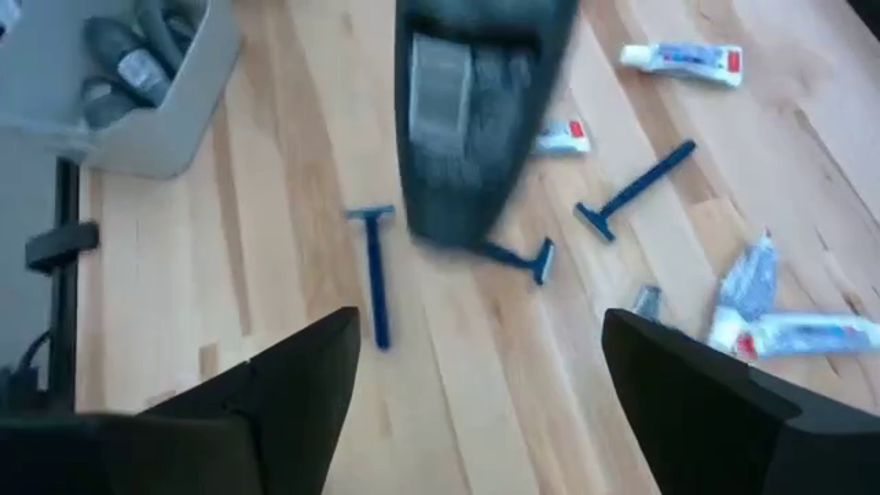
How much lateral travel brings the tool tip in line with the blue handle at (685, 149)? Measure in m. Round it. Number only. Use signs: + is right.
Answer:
0.19
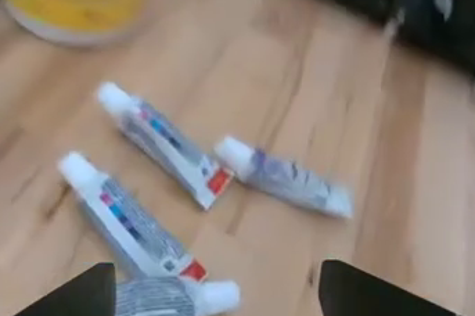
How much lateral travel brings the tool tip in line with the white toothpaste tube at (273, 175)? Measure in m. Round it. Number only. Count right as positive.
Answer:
0.05
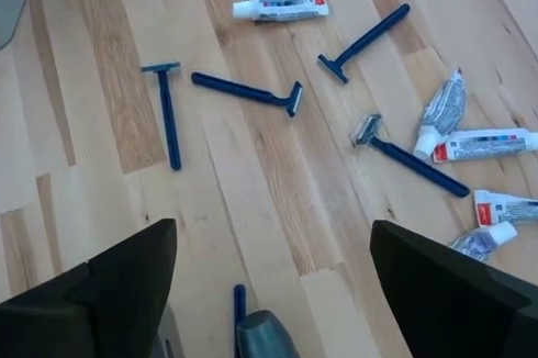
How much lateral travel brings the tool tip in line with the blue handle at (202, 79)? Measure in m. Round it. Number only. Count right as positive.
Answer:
-0.05
